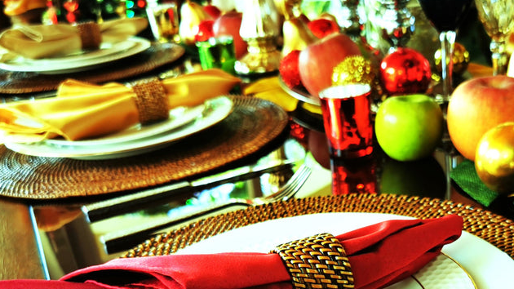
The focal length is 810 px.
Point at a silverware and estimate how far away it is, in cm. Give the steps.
Location: (173, 188)
Edges: (85, 213), (292, 161)
Span in pixels = sqrt((292 - 85)**2 + (213 - 161)**2) = 213 px
True span ~ 22.2 cm
Distance from the camera = focal length * true span / span in pixels = 810 * 22.2 / 213 = 84.4 cm
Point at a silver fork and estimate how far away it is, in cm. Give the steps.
Location: (155, 227)
Edges: (104, 245), (310, 173)
Span in pixels = sqrt((310 - 104)**2 + (245 - 173)**2) = 218 px
True span ~ 21.0 cm
Distance from the camera = focal length * true span / span in pixels = 810 * 21.0 / 218 = 78.0 cm
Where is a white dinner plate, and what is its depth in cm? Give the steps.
Location: (131, 147)
Edges: (9, 148), (231, 111)
Span in pixels = sqrt((231 - 9)**2 + (148 - 111)**2) = 225 px
True span ~ 26.2 cm
Distance from the camera = focal length * true span / span in pixels = 810 * 26.2 / 225 = 94.3 cm
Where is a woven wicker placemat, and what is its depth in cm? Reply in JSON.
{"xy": [133, 169], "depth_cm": 92.0}
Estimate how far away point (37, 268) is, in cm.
73.3
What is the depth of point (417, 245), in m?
0.611
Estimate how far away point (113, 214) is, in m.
0.822
